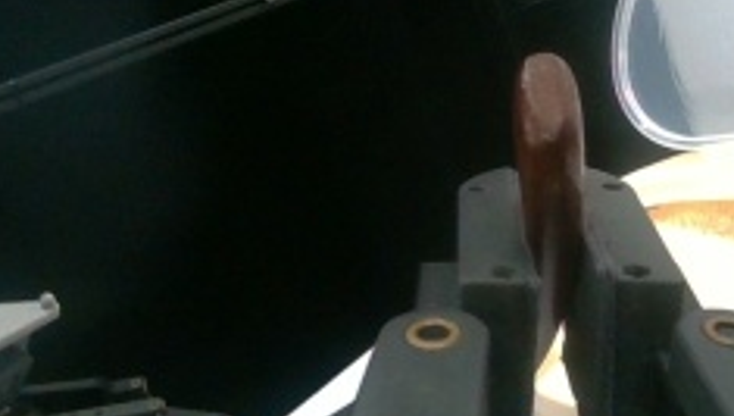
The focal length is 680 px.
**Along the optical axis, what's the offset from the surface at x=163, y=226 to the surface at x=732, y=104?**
-89.7 centimetres

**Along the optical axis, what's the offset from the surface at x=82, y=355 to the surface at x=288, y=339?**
18.6 centimetres

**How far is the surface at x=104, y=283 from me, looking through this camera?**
115.7 centimetres

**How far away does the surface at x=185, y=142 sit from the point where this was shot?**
121.7 centimetres

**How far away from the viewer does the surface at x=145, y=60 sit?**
118.2 centimetres

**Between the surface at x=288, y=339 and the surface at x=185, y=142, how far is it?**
40.9 centimetres

